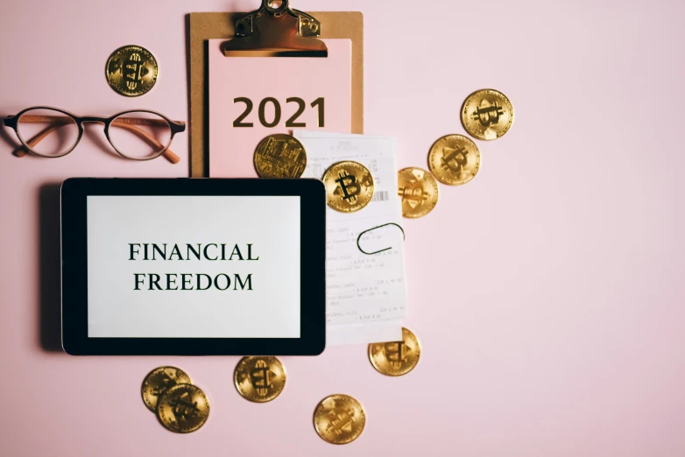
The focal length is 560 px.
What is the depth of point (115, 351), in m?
0.422
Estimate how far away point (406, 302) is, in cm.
43.1
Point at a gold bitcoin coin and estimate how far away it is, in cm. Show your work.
Location: (339, 418)
Edge pixels: (314, 416), (365, 422)
Size in pixels = sqrt((365 - 314)**2 + (422 - 416)**2) = 51 px
Real size ~ 4.1 cm
Distance from the camera = focal length * real size / size in pixels = 560 * 4.1 / 51 = 45.0 cm
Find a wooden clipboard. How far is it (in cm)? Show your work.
Location: (229, 31)
Edge pixels: (190, 94), (362, 34)
Size in pixels = sqrt((362 - 190)**2 + (94 - 34)**2) = 182 px
Real size ~ 13.7 cm
Distance from the camera = focal length * real size / size in pixels = 560 * 13.7 / 182 = 42.2 cm
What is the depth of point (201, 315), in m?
0.421
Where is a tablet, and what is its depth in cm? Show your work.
Location: (193, 265)
Edge pixels: (64, 263), (324, 270)
Size in pixels = sqrt((324 - 64)**2 + (270 - 263)**2) = 260 px
Real size ~ 19.6 cm
Distance from the camera = focal length * real size / size in pixels = 560 * 19.6 / 260 = 42.2 cm
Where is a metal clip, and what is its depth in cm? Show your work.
Location: (375, 228)
Edge pixels: (357, 247), (403, 228)
Size in pixels = sqrt((403 - 357)**2 + (247 - 228)**2) = 50 px
Real size ~ 3.8 cm
Distance from the camera = focal length * real size / size in pixels = 560 * 3.8 / 50 = 42.6 cm
